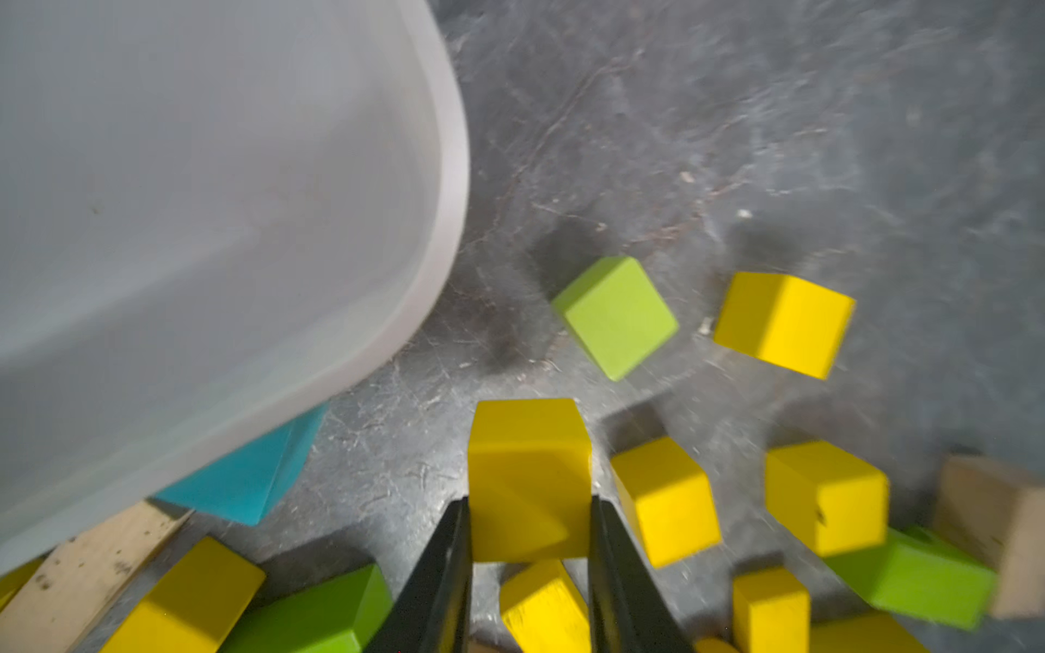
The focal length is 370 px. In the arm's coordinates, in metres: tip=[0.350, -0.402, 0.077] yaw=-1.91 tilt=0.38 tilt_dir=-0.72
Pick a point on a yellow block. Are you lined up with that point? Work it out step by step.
Yellow block: pixel (662, 481)
Where the gripper would land: (527, 523)
Error right in the image ≈ 0.058 m
Error up in the image ≈ -0.014 m (measured in the arm's xy plane; from this camera angle, the point appears above the landing spot)
Image right, in the arm's axes = (cos(yaw), sin(yaw)) = (cos(-1.91), sin(-1.91)) = (-0.333, -0.943)
Image up, in the arm's axes = (-sin(yaw), cos(yaw)) = (0.943, -0.333)
Move = error right · image right + error up · image up = 0.058 · (-0.333, -0.943) + (-0.014) · (0.943, -0.333) = (-0.033, -0.050) m
Target = tip + move = (0.350, -0.402) + (-0.033, -0.050) = (0.317, -0.452) m
Length of the move = √((-0.033)² + (-0.050)²) = 0.060 m
Lined up (within 0.02 m)? 0.060 ≥ 0.02, so no
